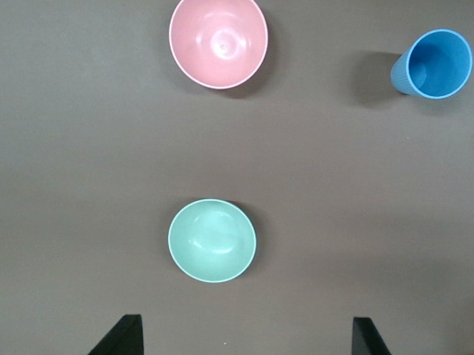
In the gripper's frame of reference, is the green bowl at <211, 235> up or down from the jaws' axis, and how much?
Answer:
57 millimetres down
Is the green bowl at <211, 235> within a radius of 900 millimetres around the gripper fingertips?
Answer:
yes
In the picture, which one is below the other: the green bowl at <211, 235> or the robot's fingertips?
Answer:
the robot's fingertips
